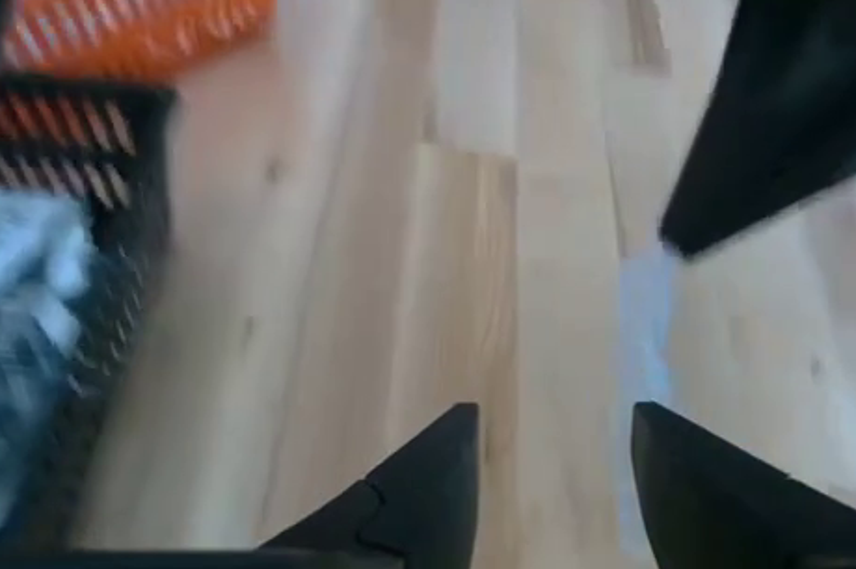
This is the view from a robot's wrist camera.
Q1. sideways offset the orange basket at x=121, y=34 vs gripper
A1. 16 centimeters left

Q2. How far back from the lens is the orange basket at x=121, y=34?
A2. 23 centimeters

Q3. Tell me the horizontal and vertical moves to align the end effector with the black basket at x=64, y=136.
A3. 16 centimeters left, 5 centimeters up

